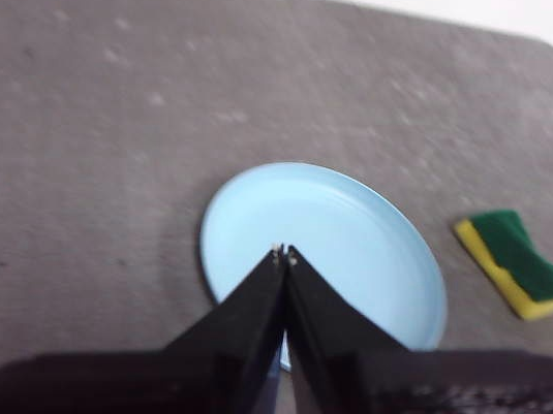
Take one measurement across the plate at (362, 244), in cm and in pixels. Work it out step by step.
Physical size ≈ 20.2 cm
Edges: (203, 217), (440, 276)
Size in pixels = sqrt((440 - 203)^2 + (276 - 217)^2) = 244 px
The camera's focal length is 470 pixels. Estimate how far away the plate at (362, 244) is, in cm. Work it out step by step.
Depth = focal length * physical size / size in pixels = 470 * 20.2 / 244 = 38.9 cm
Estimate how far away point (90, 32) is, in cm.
52.3
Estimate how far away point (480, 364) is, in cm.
5.5
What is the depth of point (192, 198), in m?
0.401
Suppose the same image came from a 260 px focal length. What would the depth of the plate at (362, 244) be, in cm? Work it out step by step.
Depth = focal length * physical size / size in pixels = 260 * 20.2 / 244 = 21.5 cm
